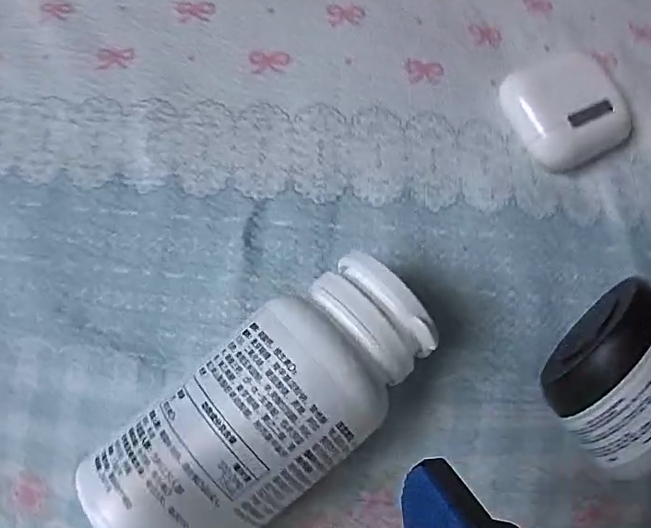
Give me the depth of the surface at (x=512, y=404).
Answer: 18.5 cm
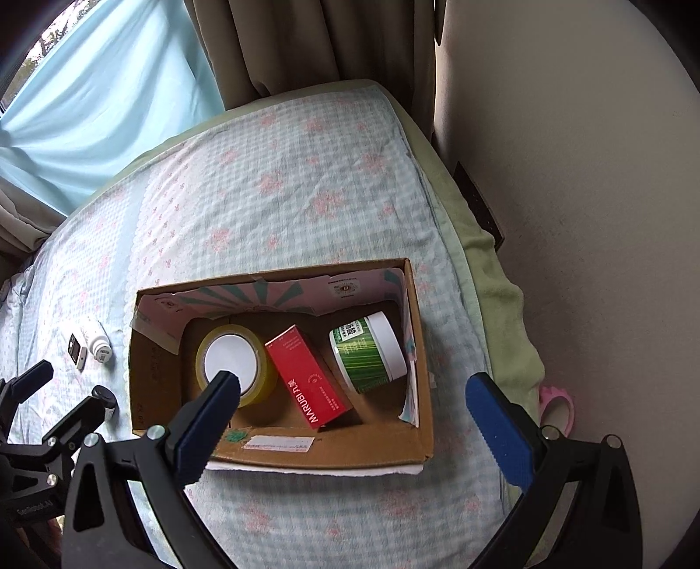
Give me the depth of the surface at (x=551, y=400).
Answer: 32.3 cm
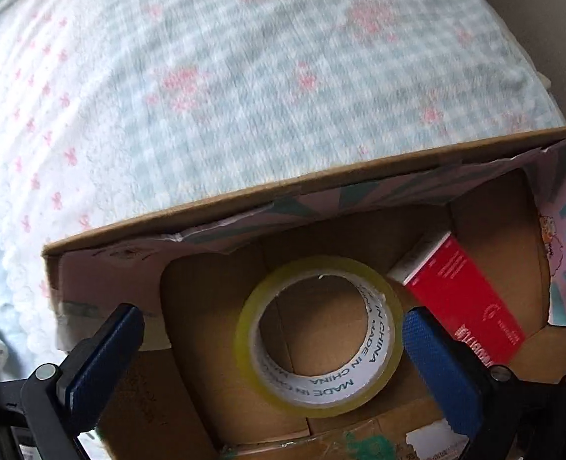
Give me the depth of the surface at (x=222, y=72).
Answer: 20.7 cm
